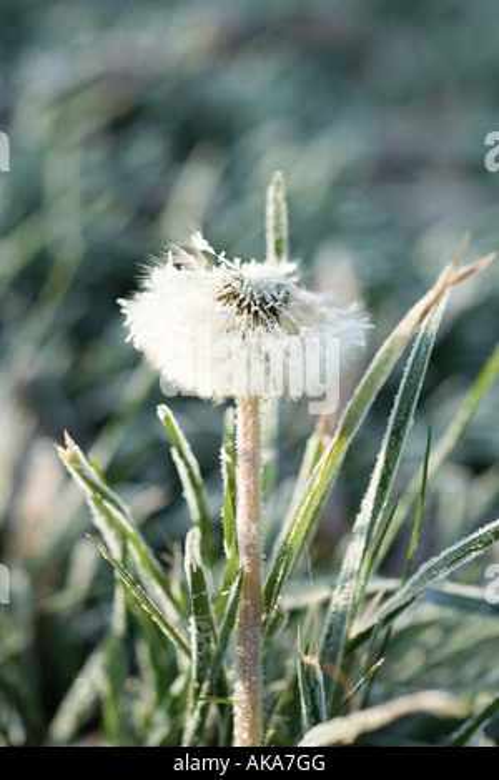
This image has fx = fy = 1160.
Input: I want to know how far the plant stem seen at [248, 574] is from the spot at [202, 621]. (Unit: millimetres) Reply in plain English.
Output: I get 11 mm.
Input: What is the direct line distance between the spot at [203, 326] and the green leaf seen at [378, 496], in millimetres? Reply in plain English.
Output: About 43 mm apart.
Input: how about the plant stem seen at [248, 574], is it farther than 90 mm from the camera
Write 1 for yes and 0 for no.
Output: 1
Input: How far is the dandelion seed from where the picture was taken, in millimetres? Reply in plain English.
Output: Maybe 189 mm.
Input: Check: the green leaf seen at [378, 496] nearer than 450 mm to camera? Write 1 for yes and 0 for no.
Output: 1
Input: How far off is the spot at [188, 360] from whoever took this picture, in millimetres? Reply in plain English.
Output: It's roughly 188 mm from the lens.
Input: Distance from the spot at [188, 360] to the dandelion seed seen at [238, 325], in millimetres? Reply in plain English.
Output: The distance is about 10 mm.
